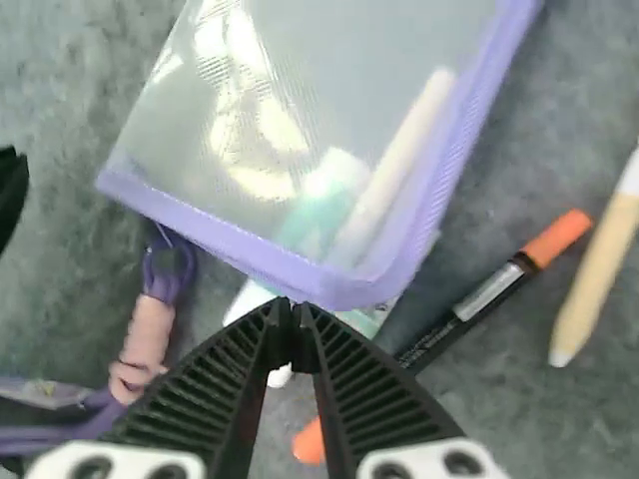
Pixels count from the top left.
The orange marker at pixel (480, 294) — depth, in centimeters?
Looks like 17.1 centimeters.
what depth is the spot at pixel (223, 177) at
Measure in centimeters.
I'd say 19.8 centimeters.
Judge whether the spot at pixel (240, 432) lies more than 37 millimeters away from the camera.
Yes.
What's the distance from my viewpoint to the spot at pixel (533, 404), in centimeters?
Around 16.4 centimeters.
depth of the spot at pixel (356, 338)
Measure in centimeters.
Roughly 11.1 centimeters from the viewpoint.
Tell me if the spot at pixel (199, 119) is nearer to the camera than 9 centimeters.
No.
